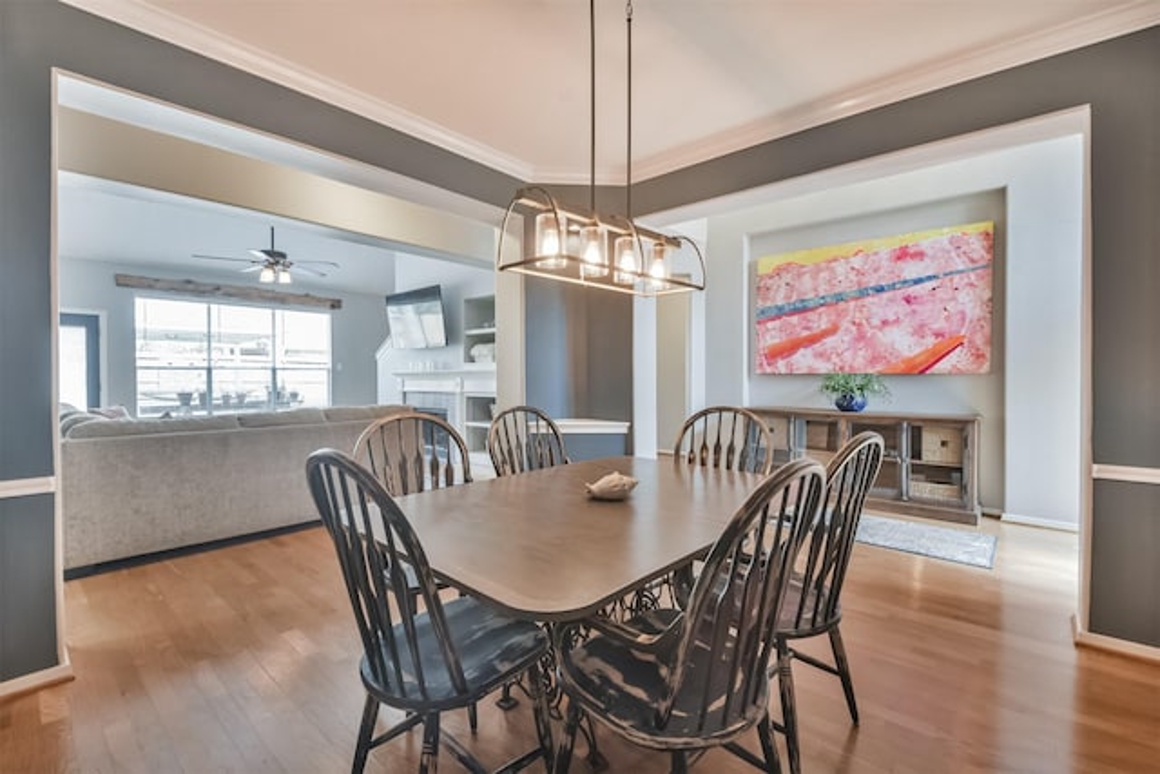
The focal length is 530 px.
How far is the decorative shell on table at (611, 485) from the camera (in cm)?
178.1
